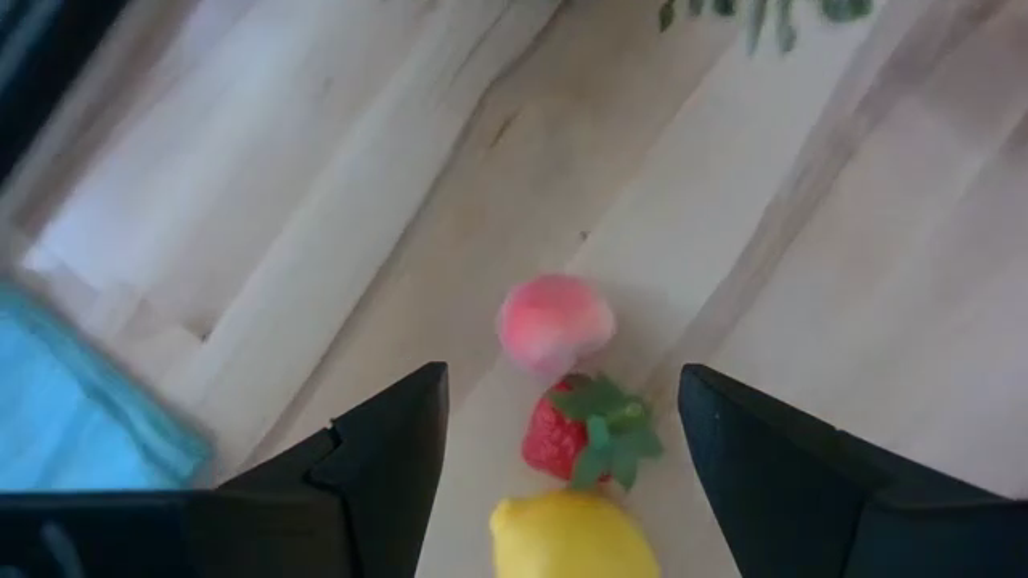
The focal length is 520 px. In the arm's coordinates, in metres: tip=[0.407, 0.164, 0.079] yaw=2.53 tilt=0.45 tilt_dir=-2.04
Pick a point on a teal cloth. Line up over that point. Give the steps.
Teal cloth: pixel (82, 426)
Going straight down, the gripper lands at: (564, 372)
Error right in the image ≈ -0.172 m
Error up in the image ≈ -0.019 m
Image right, in the arm's axes = (cos(yaw), sin(yaw)) = (cos(2.53), sin(2.53)) = (-0.819, 0.574)
Image up, in the arm's axes = (-sin(yaw), cos(yaw)) = (-0.574, -0.819)
Move = error right × image right + error up × image up = -0.172 × (-0.819, 0.574) + (-0.019) × (-0.574, -0.819) = (0.152, -0.083) m
Target = tip + move = (0.407, 0.164) + (0.152, -0.083) = (0.559, 0.081) m
Length of the move = √(0.152² + (-0.083)²) = 0.173 m
Lined up to begin with (within 0.02 m)? 0.173 ≥ 0.02, so no
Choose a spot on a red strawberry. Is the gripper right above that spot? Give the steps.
Red strawberry: pixel (588, 434)
Going straight down, the gripper lands at: (564, 372)
Error right in the image ≈ 0.006 m
Error up in the image ≈ -0.016 m
Image right, in the arm's axes = (cos(yaw), sin(yaw)) = (cos(2.53), sin(2.53)) = (-0.819, 0.574)
Image up, in the arm's axes = (-sin(yaw), cos(yaw)) = (-0.574, -0.819)
Move = error right × image right + error up × image up = 0.006 × (-0.819, 0.574) + (-0.016) × (-0.574, -0.819) = (0.004, 0.017) m
Target = tip + move = (0.407, 0.164) + (0.004, 0.017) = (0.411, 0.181) m
Length of the move = √(0.004² + 0.017²) = 0.017 m
Lined up (within 0.02 m)? 0.017 < 0.02, so yes
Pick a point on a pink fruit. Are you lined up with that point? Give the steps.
Pink fruit: pixel (554, 318)
Going straight down, the gripper lands at: (564, 372)
Error right in the image ≈ -0.003 m
Error up in the image ≈ 0.016 m
Image right, in the arm's axes = (cos(yaw), sin(yaw)) = (cos(2.53), sin(2.53)) = (-0.819, 0.574)
Image up, in the arm's axes = (-sin(yaw), cos(yaw)) = (-0.574, -0.819)
Move = error right × image right + error up × image up = -0.003 × (-0.819, 0.574) + 0.016 × (-0.574, -0.819) = (-0.007, -0.015) m
Target = tip + move = (0.407, 0.164) + (-0.007, -0.015) = (0.400, 0.149) m
Length of the move = √((-0.007)² + (-0.015)²) = 0.017 m
Lined up (within 0.02 m)? 0.017 < 0.02, so yes
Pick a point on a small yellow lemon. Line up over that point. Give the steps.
Small yellow lemon: pixel (571, 537)
Going straight down, the gripper lands at: (564, 372)
Error right in the image ≈ 0.001 m
Error up in the image ≈ -0.045 m
Image right, in the arm's axes = (cos(yaw), sin(yaw)) = (cos(2.53), sin(2.53)) = (-0.819, 0.574)
Image up, in the arm's axes = (-sin(yaw), cos(yaw)) = (-0.574, -0.819)
Move = error right × image right + error up × image up = 0.001 × (-0.819, 0.574) + (-0.045) × (-0.574, -0.819) = (0.025, 0.037) m
Target = tip + move = (0.407, 0.164) + (0.025, 0.037) = (0.432, 0.201) m
Length of the move = √(0.025² + 0.037²) = 0.045 m
Lined up to begin with (within 0.02 m)? 0.045 ≥ 0.02, so no
